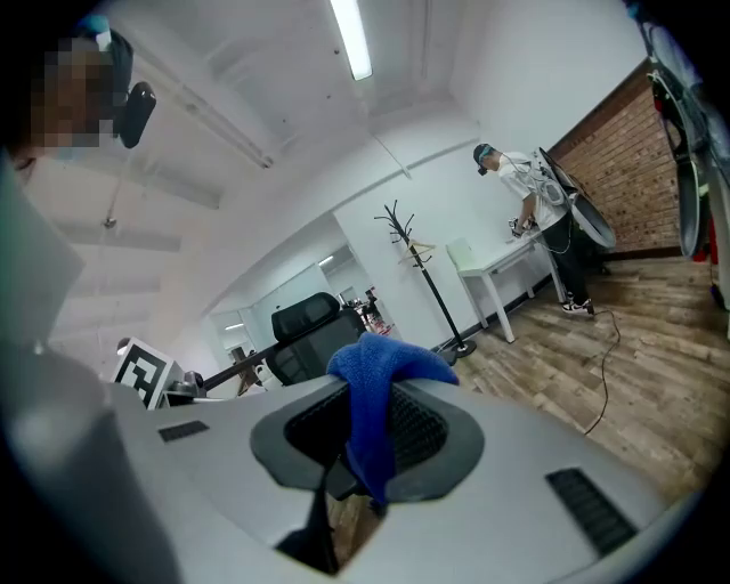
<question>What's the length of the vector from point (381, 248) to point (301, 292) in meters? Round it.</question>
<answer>Estimated: 3.0 meters.</answer>
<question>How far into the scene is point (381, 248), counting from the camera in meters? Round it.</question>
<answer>Looks like 2.0 meters.</answer>
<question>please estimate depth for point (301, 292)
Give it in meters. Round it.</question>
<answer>4.2 meters.</answer>
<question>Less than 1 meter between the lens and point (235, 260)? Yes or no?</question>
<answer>no</answer>
